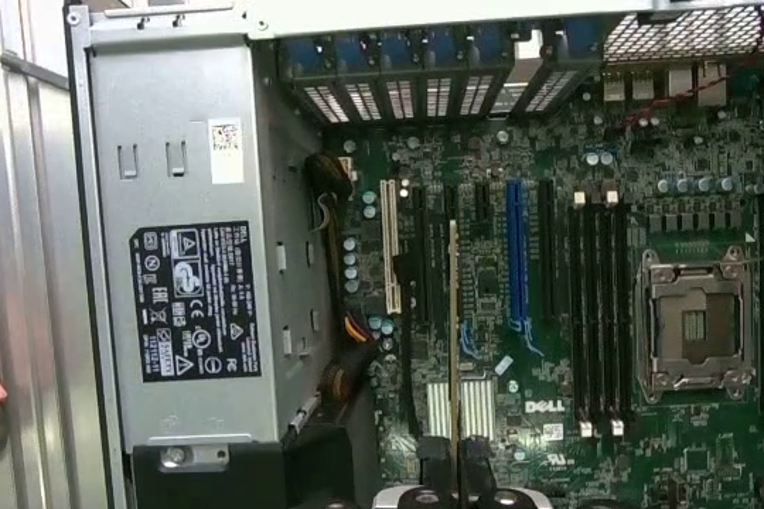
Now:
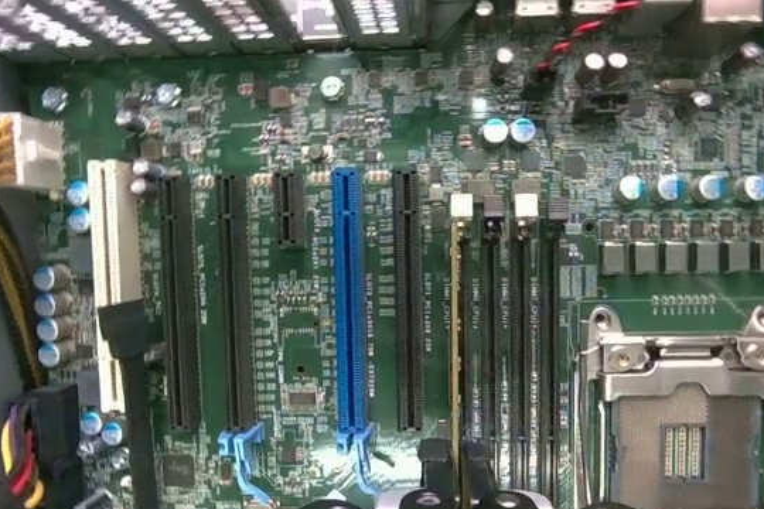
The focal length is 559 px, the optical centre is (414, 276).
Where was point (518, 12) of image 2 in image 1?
[605, 98]
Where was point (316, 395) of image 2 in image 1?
[496, 303]
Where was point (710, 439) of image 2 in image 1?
[708, 317]
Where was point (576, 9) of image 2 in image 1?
[634, 97]
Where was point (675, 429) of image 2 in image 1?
[689, 313]
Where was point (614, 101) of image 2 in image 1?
[654, 142]
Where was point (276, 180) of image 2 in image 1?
[476, 187]
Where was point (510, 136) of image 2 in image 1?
[599, 161]
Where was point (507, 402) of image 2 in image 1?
[599, 302]
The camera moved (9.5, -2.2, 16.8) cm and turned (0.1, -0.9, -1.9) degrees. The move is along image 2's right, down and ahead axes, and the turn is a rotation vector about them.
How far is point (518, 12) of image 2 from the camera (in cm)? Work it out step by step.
Match in image 1: (605, 98)
Lens distortion: small
Corrected for the turn = (605, 98) rotated by (-0.1, 0.9, 1.9) degrees = (621, 105)
Disparity in x = 621 - 518 = 103 px
Pixels from centre = 621 - 414 = 207 px
Depth = (focal length * move right - pixels from centre * move ahead) / disparity = (559 * 9.5 - 207 * 16.8) / 103 = (5310.5 - 3477.6) / 103 = 1832.9 / 103 = 17.8 cm
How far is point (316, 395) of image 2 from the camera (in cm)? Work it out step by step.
Match in image 1: (496, 303)
Lens distortion: small
Corrected for the turn = (496, 303) rotated by (-0.1, 0.9, 1.9) degrees = (504, 307)
Disparity in x = 504 - 316 = 188 px
Pixels from centre = 504 - 414 = 90 px
Depth = (focal length * move right - pixels from centre * move ahead) / disparity = (559 * 9.5 - 90 * 16.8) / 188 = (5310.5 - 1512) / 188 = 3798.5 / 188 = 20.2 cm
